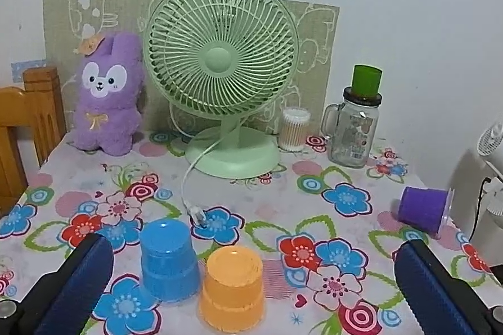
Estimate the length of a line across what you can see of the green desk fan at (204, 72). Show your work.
Real span ≈ 21.0 cm
Opposite edges: (145, 61), (285, 87)
Span in pixels = sqrt((285 - 145)^2 + (87 - 61)^2) = 142 px
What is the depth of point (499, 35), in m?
0.700
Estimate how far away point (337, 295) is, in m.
0.372
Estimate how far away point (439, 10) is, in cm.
66.5
